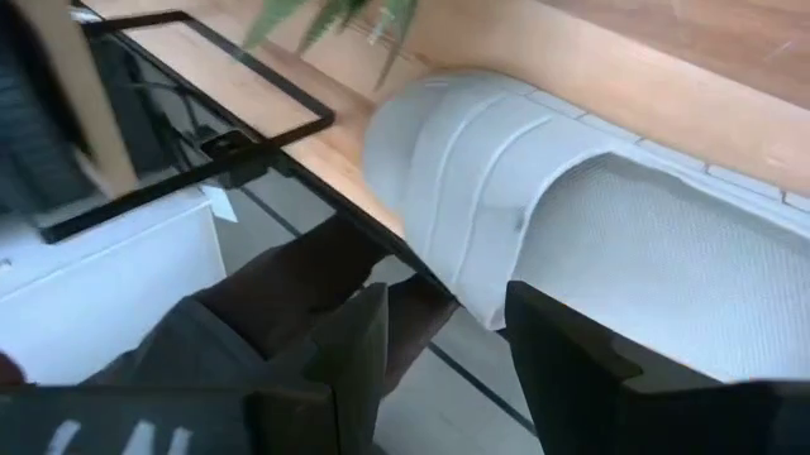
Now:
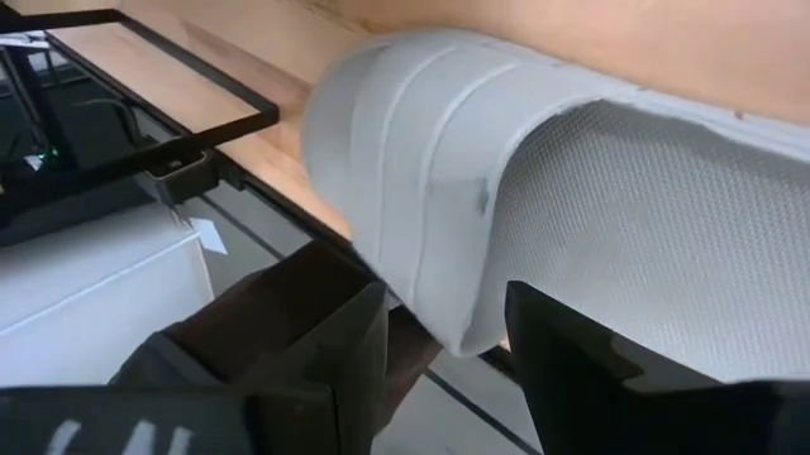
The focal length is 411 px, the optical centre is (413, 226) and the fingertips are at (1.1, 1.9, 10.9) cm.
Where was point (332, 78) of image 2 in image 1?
[394, 106]
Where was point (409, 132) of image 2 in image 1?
[464, 166]
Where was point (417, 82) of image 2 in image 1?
[472, 125]
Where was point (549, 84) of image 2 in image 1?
[573, 137]
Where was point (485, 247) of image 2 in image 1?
[517, 254]
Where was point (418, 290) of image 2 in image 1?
[461, 279]
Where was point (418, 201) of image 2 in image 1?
[468, 217]
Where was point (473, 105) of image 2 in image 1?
[517, 151]
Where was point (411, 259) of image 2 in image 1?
[458, 258]
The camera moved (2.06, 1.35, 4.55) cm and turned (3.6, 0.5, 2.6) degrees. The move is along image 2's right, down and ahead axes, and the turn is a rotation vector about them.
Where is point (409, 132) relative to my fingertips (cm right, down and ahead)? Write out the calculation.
Match in image 1: (464, 166)
Lens distortion: small
Corrected for the turn = (464, 166) rotated by (-3.6, -0.5, -2.6) degrees = (458, 190)
Disparity in y = 190 - 132 = 58 px
Pixels from centre = 190 - 226 = -36 px
Depth = (focal length × move down - pixels from centre × move ahead) / disparity = (411 × 1.35 - (-36) × 4.55) / 58 = (554.85 - (-163.8)) / 58 = 718.65 / 58 = 12.4 cm
Right of the camera = (x - centre x) × depth / focal length = (409 - 413) × 12.4 / 411 = -0.1 cm
Down from the camera = (y - centre y) × depth / focal length = (132 - 226) × 12.4 / 411 = -2.8 cm
Offset = (right, down, depth) - fingertips = (-0.1, -2.8, 12.4) - (1.1, 1.9, 10.9) = (-1.2, -4.7, 1.5) cm
Would the fingertips close on that exact spot? no
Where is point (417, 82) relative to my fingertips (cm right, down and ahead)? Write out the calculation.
Match in image 1: (472, 125)
Lens distortion: small
Corrected for the turn = (472, 125) rotated by (-3.6, -0.5, -2.6) degrees = (464, 150)
Disparity in y = 150 - 82 = 68 px
Pixels from centre = 150 - 226 = -76 px
Depth = (focal length × move down - pixels from centre × move ahead) / disparity = (411 × 1.35 - (-76) × 4.55) / 68 = (554.85 - (-345.8)) / 68 = 900.65 / 68 = 13.2 cm
Right of the camera = (x - centre x) × depth / focal length = (417 - 413) × 13.2 / 411 = 0.1 cm
Down from the camera = (y - centre y) × depth / focal length = (82 - 226) × 13.2 / 411 = -4.6 cm
Offset = (right, down, depth) - fingertips = (0.1, -4.6, 13.2) - (1.1, 1.9, 10.9) = (-1.0, -6.5, 2.3) cm
Would the fingertips close on that exact spot? no
